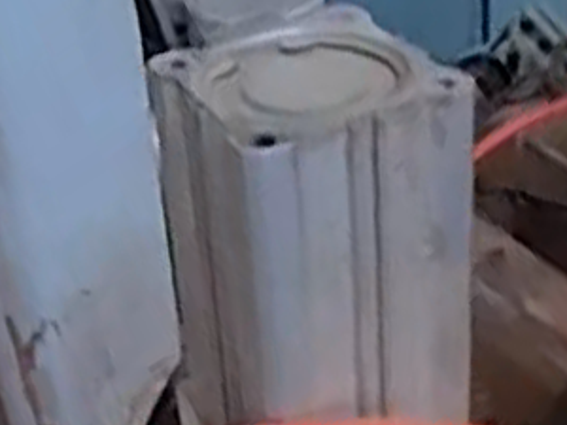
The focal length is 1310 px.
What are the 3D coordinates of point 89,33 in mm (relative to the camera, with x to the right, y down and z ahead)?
(-123, -114, 832)

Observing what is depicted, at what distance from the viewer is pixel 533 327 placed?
79.8cm

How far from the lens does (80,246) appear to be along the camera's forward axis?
93.8 cm

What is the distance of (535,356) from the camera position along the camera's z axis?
813 millimetres

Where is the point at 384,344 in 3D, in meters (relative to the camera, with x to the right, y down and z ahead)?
(0.027, 0.036, 0.353)

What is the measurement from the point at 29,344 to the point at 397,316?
671mm

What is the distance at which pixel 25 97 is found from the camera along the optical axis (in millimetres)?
852

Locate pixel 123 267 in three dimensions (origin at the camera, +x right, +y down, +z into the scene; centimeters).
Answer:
(-11.8, 4.0, 95.8)

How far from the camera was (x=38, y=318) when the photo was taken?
961mm

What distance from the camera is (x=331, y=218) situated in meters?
0.328

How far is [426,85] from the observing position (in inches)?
12.75

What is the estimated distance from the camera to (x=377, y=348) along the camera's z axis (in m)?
0.353

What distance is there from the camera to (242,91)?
1.106ft

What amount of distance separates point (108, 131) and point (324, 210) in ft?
1.897
